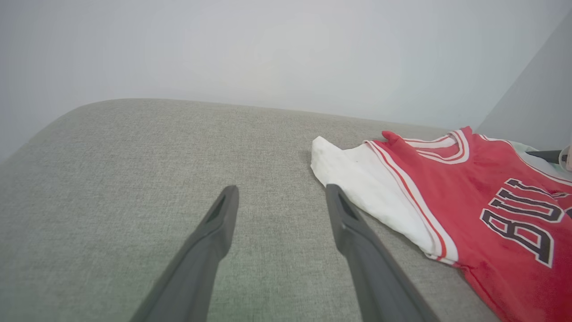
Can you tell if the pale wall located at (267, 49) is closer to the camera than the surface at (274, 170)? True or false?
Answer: False.
